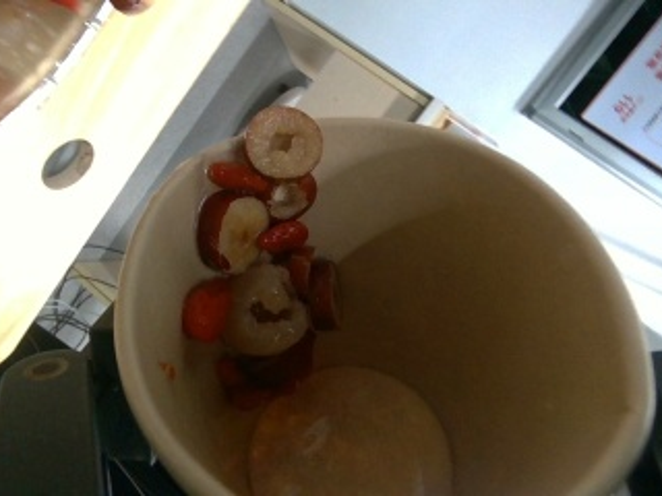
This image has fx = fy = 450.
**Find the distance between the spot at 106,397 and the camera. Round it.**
~7 cm.

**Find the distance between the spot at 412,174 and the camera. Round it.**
~11 cm.

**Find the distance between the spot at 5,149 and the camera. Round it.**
~29 cm.

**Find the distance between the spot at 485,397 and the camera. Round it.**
~11 cm.

